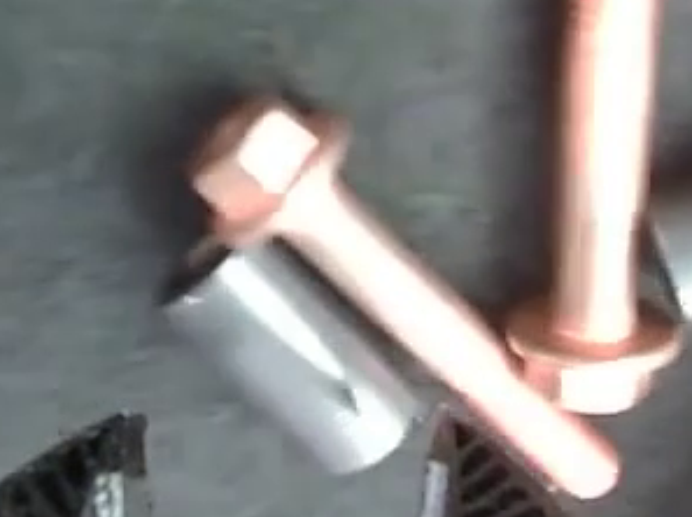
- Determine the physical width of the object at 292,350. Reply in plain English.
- 0.8 inches, roughly.
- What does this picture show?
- It shows a blurry close-up of copper-colored bolts and a silver metal cylinder on a dark surface, with gripper tips at the bottom edge.
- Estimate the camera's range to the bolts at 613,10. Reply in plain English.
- It's 5.3 inches away.
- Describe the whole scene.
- Two copper-colored bolts with flanged hex heads and a shiny silver cylinder lie on a dark gray-green surface. One bolt lies diagonally beside the cylinder, and the other is at the right, running off the top edge. The dark, ridged tips of a gripper poke in at the bottom.
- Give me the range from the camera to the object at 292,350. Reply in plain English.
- About 6.2 inches.
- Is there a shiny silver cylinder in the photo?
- Yes, a shiny silver cylinder is there.
